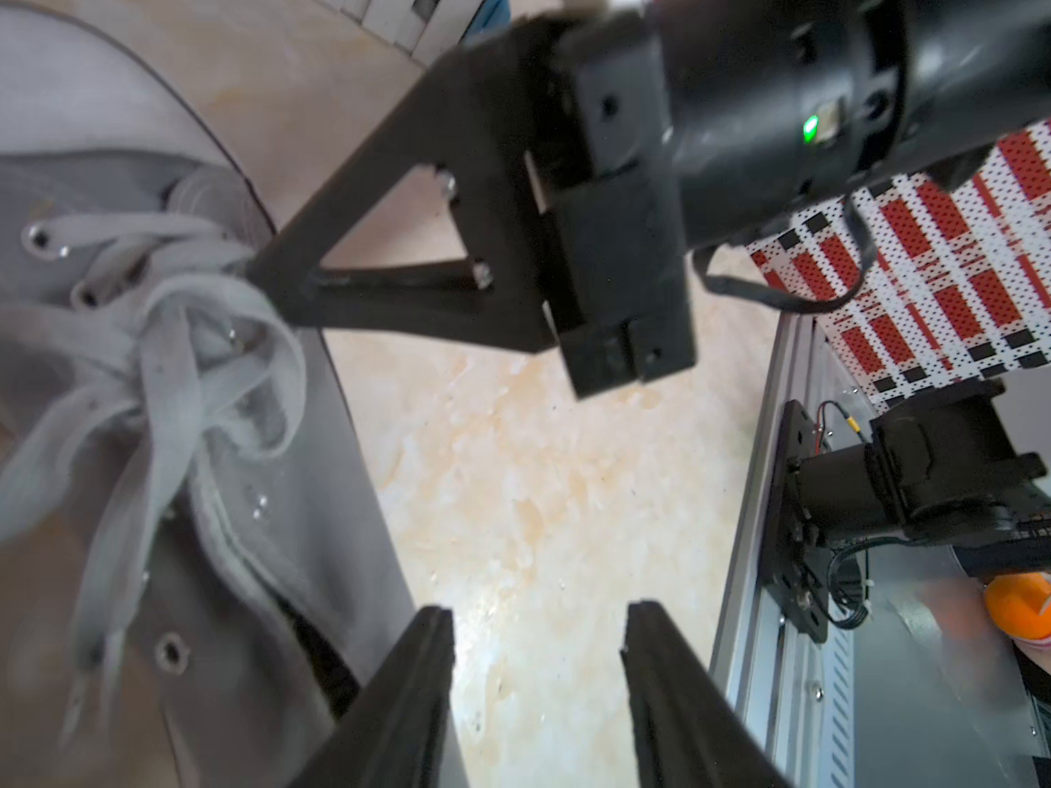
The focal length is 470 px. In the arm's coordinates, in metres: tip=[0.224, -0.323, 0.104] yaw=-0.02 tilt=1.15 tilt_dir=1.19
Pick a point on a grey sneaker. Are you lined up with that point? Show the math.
Grey sneaker: at (64, 213)
Going straight down, the gripper lands at: (367, 650)
Gap right in the image ≈ -0.108 m
Gap up in the image ≈ 0.080 m
Image right, in the arm's axes = (cos(yaw), sin(yaw)) = (cos(-0.02), sin(-0.02)) = (1.000, -0.020)
Image up, in the arm's axes = (-sin(yaw), cos(yaw)) = (0.020, 1.000)
Move = gap right × image right + gap up × image up = -0.108 × (1.000, -0.020) + 0.080 × (0.020, 1.000) = (-0.106, 0.082) m
New position = tip + move = (0.224, -0.323) + (-0.106, 0.082) = (0.118, -0.241) m
Distance to move = √((-0.106)² + 0.082²) = 0.134 m
Lined up (within 0.02 m)? 0.134 ≥ 0.02, so no
